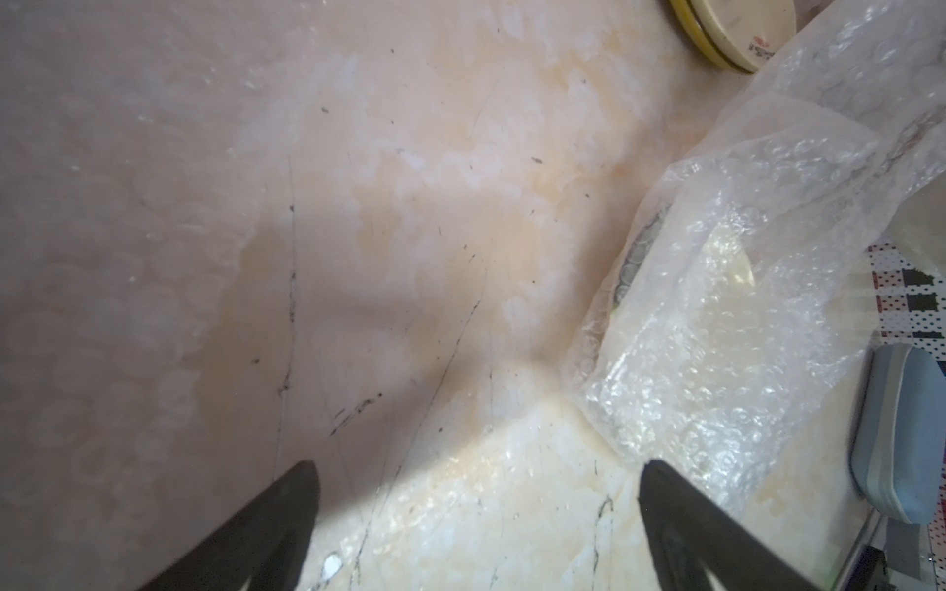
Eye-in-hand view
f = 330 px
| the bubble wrap @ column 711, row 355 separation from fingertips (cm) | 14 |
